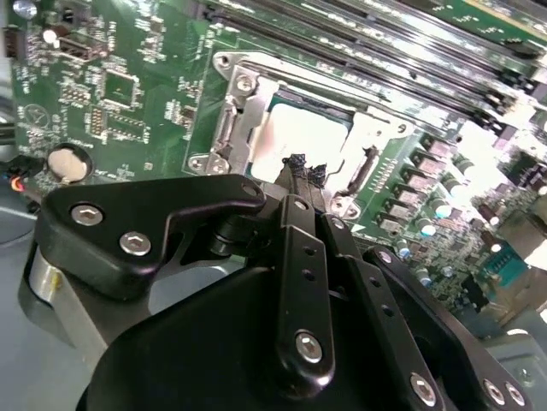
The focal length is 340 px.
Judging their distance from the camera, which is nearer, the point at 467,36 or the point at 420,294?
the point at 420,294

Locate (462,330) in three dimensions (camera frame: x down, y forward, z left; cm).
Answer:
(3.6, 9.6, -5.4)

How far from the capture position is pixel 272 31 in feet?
0.483

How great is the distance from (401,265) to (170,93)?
13.0 centimetres

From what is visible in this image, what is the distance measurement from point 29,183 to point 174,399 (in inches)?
7.75

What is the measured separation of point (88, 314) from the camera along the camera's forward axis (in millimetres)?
65

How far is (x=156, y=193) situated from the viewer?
0.089 meters

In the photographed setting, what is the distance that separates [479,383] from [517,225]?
155 millimetres

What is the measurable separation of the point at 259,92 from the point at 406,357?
0.412 feet

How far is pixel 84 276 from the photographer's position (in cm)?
6.9

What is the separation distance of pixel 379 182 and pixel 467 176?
45 millimetres

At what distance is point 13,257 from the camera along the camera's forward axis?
0.579 ft

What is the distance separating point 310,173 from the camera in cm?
15.6

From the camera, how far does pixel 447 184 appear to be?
18.7 cm

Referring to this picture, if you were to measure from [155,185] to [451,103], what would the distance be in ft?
0.475

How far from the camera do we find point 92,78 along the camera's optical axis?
162mm

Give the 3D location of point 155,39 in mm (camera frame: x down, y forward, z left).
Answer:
(-74, 152, 52)

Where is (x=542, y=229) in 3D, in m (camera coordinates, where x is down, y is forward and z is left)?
(0.014, 0.183, -0.147)

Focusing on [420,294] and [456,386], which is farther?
[420,294]

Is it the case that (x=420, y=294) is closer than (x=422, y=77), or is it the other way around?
(x=420, y=294)

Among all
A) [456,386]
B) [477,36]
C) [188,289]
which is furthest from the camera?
[188,289]

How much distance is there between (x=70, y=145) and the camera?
18.0 cm

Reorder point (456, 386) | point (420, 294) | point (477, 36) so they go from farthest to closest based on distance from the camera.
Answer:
1. point (477, 36)
2. point (420, 294)
3. point (456, 386)
